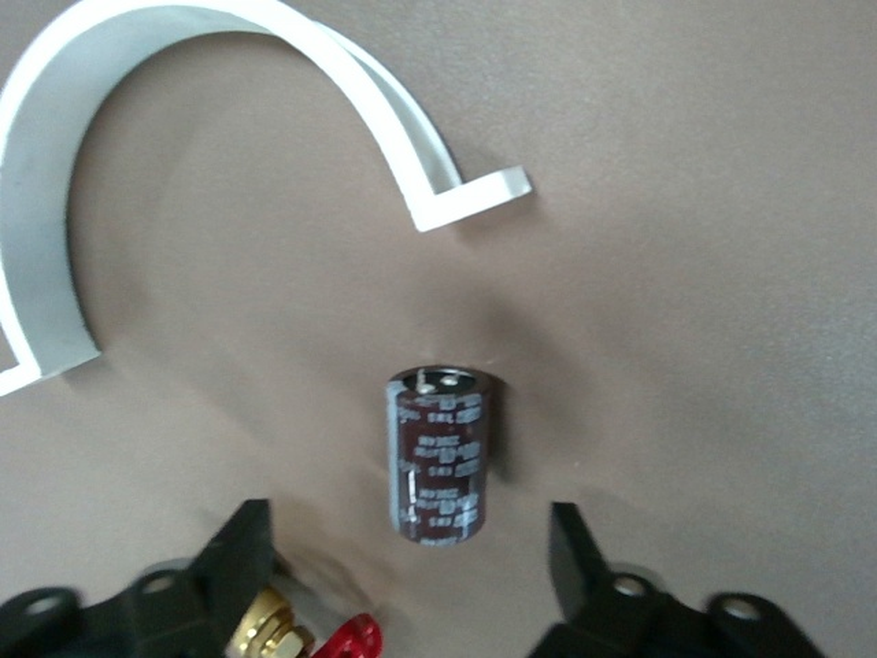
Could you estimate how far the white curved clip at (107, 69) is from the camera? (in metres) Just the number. 0.164
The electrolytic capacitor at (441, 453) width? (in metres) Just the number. 0.029
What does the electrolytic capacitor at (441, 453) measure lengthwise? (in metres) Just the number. 0.053
